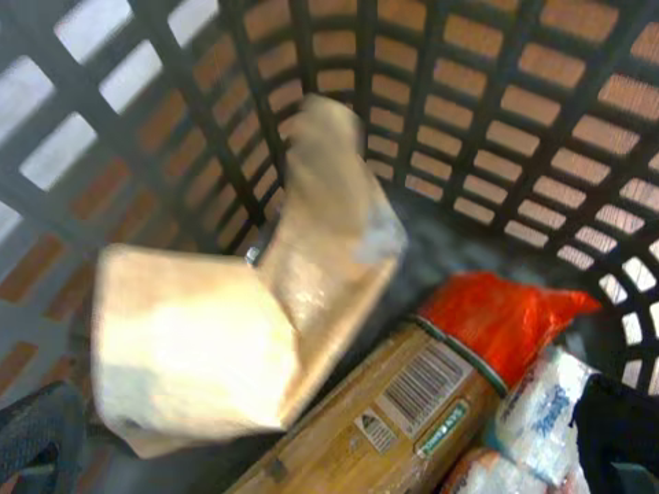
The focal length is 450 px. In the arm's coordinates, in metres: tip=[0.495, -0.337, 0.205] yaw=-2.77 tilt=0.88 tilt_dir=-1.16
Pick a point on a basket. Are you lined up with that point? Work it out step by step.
Basket: at (573, 118)
Spot straight below the gripper: (356, 430)
Error right in the image: about 0.096 m
Error up in the image: about 0.122 m
Image right, in the arm's axes = (cos(yaw), sin(yaw)) = (cos(-2.77), sin(-2.77)) = (-0.932, -0.363)
Image up, in the arm's axes = (-sin(yaw), cos(yaw)) = (0.363, -0.932)
Move = error right * image right + error up * image up = 0.096 * (-0.932, -0.363) + 0.122 * (0.363, -0.932) = (-0.045, -0.149) m
New position = tip + move = (0.495, -0.337) + (-0.045, -0.149) = (0.450, -0.486) m
Distance to move = sqrt((-0.045)^2 + (-0.149)^2) = 0.156 m
Lined up (within 0.02 m)? 0.156 >= 0.02, so no
